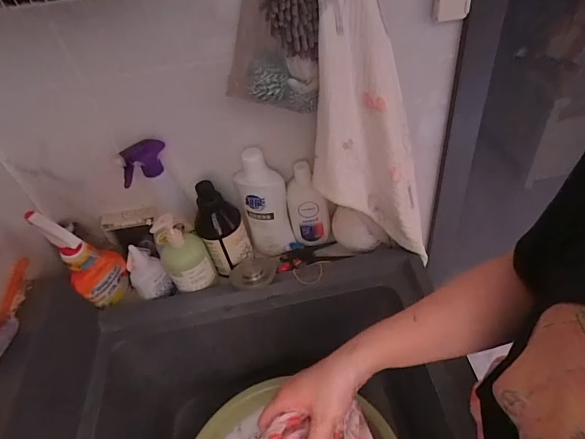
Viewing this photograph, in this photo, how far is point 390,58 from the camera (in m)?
0.540

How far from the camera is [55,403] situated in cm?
59.3

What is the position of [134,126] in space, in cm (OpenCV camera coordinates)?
(-25.8, -15.2, 66.7)

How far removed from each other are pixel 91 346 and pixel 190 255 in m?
0.211

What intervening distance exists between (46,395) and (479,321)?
59.3cm

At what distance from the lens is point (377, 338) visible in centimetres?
41.1

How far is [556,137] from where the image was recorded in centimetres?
159.5

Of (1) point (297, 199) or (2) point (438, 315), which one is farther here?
(1) point (297, 199)

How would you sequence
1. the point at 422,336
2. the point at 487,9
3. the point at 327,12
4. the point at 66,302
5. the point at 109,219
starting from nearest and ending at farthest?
the point at 422,336
the point at 327,12
the point at 487,9
the point at 66,302
the point at 109,219

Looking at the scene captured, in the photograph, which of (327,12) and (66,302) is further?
(66,302)

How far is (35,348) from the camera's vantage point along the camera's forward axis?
598mm

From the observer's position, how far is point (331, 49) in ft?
1.638

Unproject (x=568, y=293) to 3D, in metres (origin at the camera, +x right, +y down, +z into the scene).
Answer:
(0.280, 0.075, 0.389)

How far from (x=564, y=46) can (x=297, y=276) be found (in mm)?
1533

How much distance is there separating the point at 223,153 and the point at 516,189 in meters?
1.547

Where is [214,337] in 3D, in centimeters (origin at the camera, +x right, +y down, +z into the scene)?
(-13.9, 21.2, 72.2)

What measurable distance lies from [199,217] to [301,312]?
0.811 ft

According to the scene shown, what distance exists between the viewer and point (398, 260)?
717 mm

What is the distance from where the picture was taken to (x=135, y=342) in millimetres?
705

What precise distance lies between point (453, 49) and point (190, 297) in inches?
23.61

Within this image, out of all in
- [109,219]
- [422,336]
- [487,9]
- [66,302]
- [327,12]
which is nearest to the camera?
[422,336]

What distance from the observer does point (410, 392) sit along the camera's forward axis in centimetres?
60.3

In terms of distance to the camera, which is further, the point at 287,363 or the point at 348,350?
the point at 287,363
